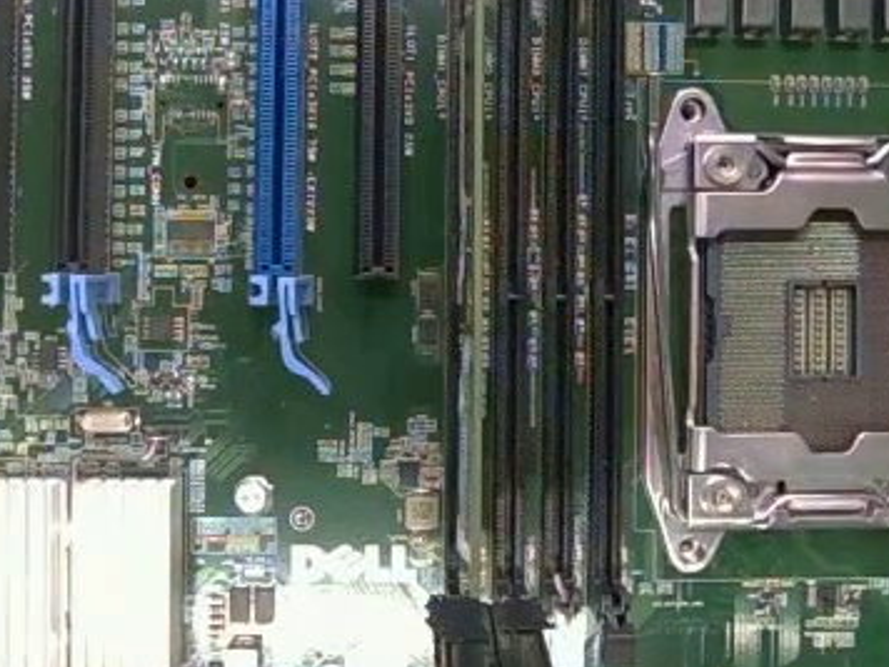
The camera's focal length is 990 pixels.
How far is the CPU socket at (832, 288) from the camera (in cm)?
21.2
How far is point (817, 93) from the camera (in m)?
0.21
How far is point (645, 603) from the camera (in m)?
0.21
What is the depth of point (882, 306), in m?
0.21
